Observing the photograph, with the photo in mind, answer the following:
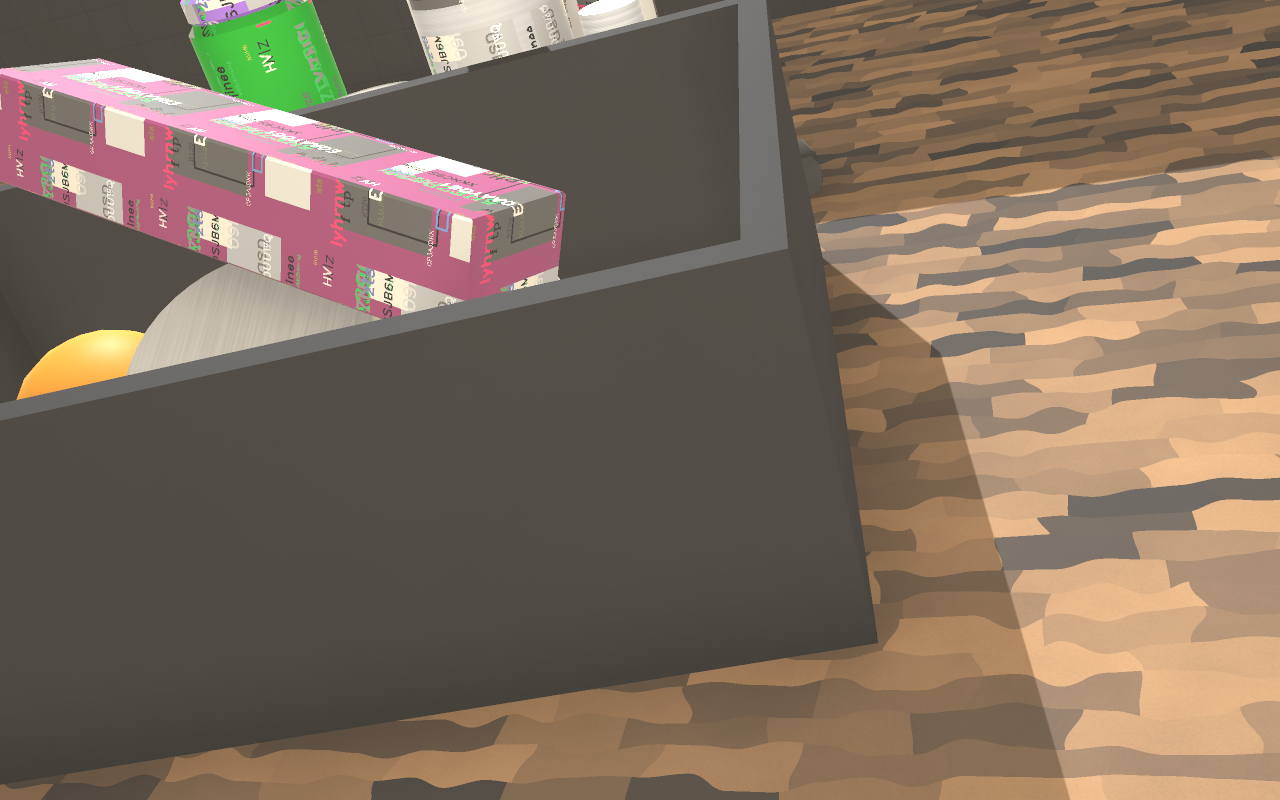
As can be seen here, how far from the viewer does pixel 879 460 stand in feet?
1.427

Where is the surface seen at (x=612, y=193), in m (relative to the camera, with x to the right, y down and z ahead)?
(-0.012, -0.088, 0.563)

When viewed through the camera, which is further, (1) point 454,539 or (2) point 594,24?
(2) point 594,24

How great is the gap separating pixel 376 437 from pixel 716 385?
8.8 cm

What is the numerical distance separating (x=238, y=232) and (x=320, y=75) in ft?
1.269

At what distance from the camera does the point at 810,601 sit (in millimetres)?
354

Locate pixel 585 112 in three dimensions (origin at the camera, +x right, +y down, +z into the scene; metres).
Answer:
(-0.023, -0.119, 0.546)

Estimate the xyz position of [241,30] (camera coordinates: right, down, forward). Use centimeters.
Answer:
(-22.0, -20.4, 72.6)

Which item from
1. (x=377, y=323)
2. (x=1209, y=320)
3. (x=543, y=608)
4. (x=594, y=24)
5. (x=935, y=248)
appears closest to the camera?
(x=377, y=323)

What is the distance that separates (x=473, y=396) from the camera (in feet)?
1.076

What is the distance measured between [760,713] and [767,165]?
146 mm

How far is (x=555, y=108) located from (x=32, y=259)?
0.252 m

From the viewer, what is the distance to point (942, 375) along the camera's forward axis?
1.545 feet

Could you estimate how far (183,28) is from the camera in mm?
1118

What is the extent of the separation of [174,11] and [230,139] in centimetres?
80.3

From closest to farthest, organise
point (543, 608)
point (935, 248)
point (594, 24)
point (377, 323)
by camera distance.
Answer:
point (377, 323)
point (543, 608)
point (935, 248)
point (594, 24)

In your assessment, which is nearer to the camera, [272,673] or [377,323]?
[377,323]

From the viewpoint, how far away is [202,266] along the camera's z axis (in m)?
0.593

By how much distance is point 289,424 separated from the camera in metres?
0.336

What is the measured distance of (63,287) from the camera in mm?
602

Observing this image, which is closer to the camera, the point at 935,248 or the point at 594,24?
the point at 935,248

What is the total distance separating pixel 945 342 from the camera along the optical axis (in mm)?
491

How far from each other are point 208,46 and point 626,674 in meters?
0.515
